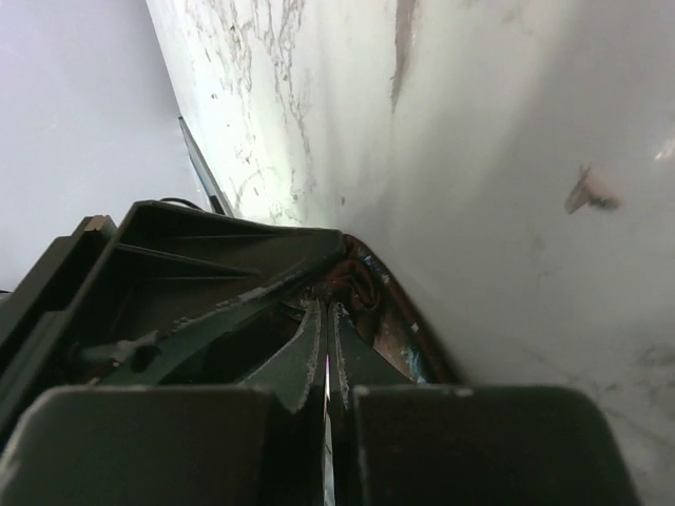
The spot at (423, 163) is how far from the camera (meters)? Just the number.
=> 0.103
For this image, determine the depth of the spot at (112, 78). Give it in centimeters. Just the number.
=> 63.5
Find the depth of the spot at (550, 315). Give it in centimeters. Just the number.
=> 8.1
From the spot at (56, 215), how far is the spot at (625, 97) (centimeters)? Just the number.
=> 87.6
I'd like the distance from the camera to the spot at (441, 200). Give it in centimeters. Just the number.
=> 10.1
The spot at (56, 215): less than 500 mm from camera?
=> no
